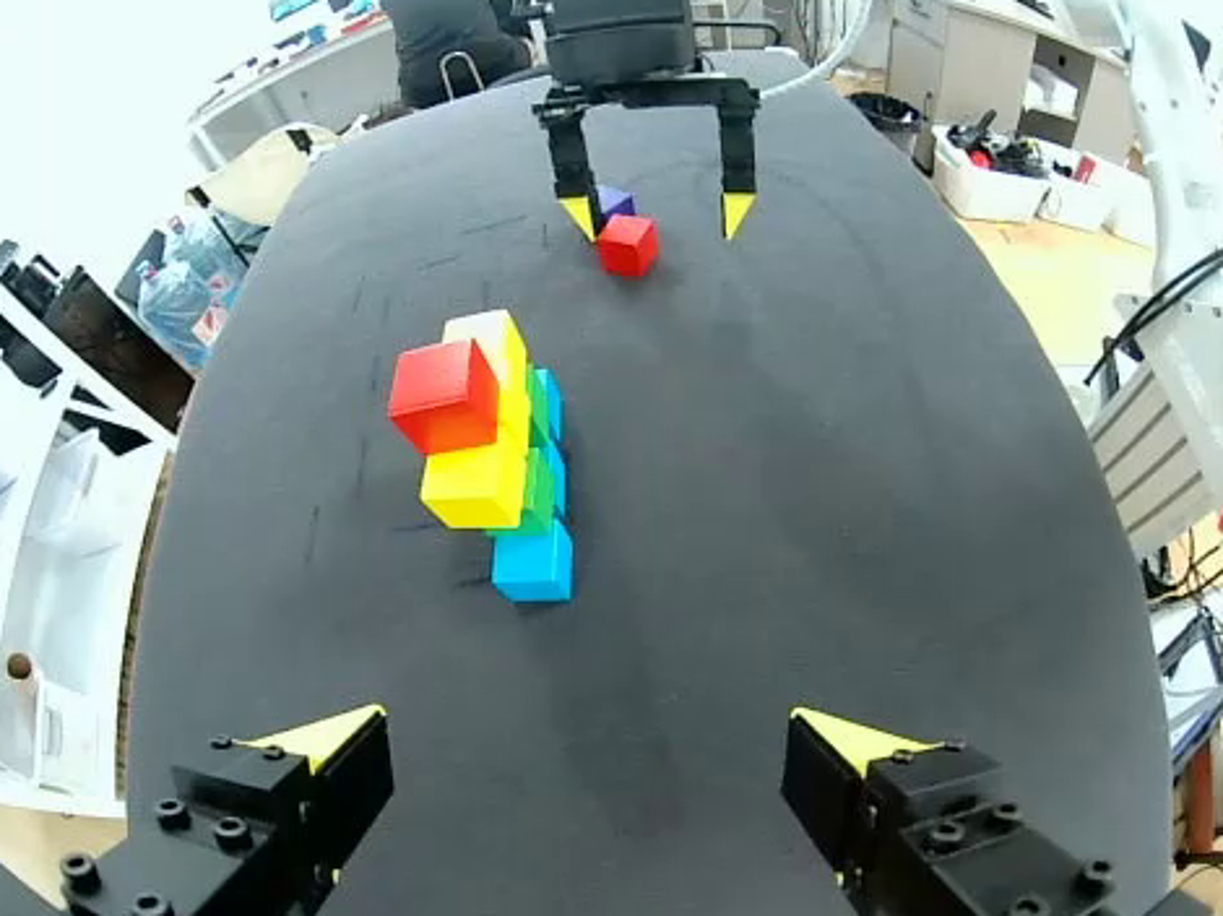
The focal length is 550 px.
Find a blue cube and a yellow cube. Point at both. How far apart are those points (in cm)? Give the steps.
Blue cube: pixel (534, 563), depth ≈ 24.0 cm
Yellow cube: pixel (469, 485), depth ≈ 19.5 cm
Offset in the image plane ≈ 3.7 cm
Depth offset = 24.0 - 19.5 = 4.5 cm
Distance = √(offset in the image plane² + depth offset²) = √(3.7² + 4.5²) = 5.8 cm
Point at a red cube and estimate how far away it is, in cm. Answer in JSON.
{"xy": [441, 407], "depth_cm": 17.8}
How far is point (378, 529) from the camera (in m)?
0.303
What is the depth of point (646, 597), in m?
0.256
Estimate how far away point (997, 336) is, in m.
0.274
